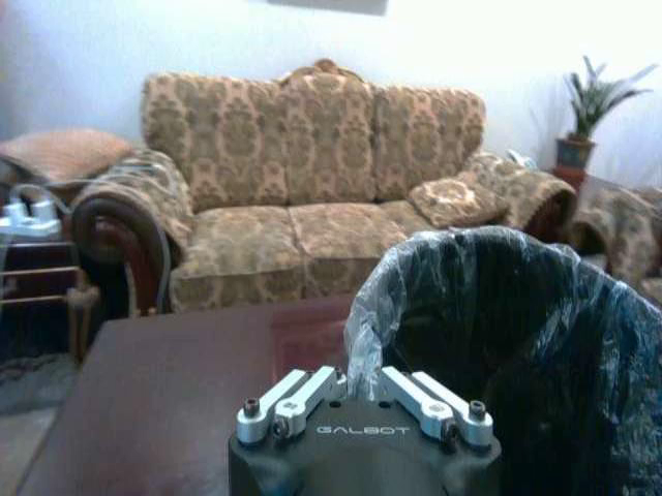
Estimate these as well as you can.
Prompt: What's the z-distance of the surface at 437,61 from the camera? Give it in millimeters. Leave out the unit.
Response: 2322

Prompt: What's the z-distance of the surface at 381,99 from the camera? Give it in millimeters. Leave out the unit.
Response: 2025

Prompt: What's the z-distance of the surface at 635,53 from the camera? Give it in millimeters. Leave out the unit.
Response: 2710

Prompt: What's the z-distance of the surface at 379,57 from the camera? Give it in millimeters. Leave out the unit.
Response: 2218

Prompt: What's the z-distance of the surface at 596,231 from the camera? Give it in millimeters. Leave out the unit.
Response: 1548

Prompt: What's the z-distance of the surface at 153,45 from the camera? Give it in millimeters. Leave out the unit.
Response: 1883

